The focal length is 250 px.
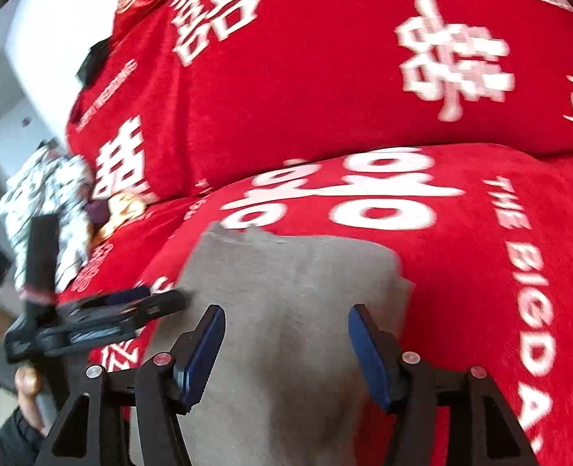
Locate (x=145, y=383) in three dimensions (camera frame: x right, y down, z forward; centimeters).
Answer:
(-4.4, 4.5, 5.7)

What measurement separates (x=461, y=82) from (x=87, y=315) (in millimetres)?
511

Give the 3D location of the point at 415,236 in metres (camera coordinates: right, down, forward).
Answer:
(0.131, 0.002, 0.230)

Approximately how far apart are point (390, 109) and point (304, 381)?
37.8cm

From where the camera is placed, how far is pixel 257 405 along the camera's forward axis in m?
0.128

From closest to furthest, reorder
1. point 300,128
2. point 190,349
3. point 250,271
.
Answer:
point 190,349, point 250,271, point 300,128

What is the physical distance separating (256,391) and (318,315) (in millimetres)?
67

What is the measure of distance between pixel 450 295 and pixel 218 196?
1.557 feet

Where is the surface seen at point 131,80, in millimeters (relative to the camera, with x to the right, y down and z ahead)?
(-430, -434, 500)

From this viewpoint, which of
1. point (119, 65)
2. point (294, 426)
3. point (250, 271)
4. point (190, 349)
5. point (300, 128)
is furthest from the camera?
point (119, 65)

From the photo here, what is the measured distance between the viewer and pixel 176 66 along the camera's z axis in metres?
0.428

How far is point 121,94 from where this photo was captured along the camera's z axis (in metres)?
0.535

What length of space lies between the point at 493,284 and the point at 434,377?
6.31 inches

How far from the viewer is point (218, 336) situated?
0.332 ft

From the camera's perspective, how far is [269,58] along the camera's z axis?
0.350 m

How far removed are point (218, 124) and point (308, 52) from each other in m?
0.230

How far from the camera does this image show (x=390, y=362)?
7.1cm

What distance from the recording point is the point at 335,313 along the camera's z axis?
0.520 ft

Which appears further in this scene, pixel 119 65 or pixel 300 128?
pixel 119 65

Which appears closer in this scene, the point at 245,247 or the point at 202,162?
the point at 245,247

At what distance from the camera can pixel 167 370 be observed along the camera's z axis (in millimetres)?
67

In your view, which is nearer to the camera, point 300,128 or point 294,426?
point 294,426

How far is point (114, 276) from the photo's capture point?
0.483 m
